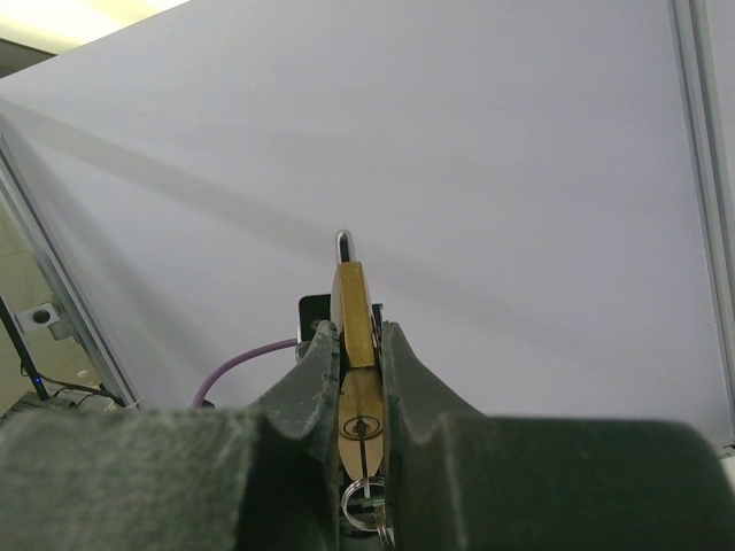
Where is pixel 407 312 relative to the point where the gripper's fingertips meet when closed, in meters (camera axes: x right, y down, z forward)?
(0.065, 0.039, 0.599)

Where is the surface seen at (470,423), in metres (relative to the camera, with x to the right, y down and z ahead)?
(0.008, 0.012, 0.037)

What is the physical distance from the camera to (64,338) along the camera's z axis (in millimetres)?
761

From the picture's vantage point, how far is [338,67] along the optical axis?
65.1 centimetres

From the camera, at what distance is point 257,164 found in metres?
0.695

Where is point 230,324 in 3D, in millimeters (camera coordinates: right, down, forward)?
(-239, 79, 769)

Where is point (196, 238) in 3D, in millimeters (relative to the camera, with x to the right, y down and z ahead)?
(-282, -66, 730)

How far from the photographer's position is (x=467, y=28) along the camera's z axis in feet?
2.062

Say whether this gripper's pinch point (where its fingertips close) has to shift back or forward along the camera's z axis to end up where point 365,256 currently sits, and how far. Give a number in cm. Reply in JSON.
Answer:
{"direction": "forward", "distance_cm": 57.6}

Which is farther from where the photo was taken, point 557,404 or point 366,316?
point 557,404

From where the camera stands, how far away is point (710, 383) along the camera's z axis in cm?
76.0

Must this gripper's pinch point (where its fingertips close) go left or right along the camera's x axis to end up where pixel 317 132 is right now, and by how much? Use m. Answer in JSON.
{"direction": "left", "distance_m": 0.077}

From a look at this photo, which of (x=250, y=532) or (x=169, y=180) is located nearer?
(x=250, y=532)

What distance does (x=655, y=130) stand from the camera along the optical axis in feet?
2.143

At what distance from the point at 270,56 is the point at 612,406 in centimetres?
80.7

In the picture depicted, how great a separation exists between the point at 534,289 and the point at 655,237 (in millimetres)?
201

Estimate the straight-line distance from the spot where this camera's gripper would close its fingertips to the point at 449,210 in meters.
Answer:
0.577

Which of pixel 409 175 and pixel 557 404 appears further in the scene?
pixel 557 404

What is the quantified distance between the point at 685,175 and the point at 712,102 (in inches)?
4.03

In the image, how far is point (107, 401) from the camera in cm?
77.6

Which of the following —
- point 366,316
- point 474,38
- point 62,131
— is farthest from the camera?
point 62,131

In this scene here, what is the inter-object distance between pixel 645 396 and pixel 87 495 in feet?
3.005

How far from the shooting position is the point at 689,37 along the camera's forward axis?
0.606 meters

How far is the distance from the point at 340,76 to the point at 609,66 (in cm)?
38.6

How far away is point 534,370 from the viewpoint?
767 mm

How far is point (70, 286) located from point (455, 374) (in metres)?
0.670

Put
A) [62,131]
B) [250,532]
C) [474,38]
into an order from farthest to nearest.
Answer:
[62,131], [474,38], [250,532]
